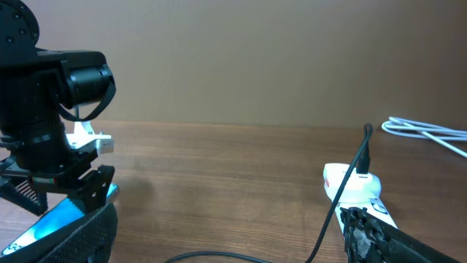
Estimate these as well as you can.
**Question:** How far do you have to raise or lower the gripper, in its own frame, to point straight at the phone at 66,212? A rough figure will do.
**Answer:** down: 0.18 m

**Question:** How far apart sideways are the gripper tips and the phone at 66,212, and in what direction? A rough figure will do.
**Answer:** left: 0.24 m

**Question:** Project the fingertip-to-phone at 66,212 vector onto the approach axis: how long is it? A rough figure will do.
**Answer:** ~0.19 m

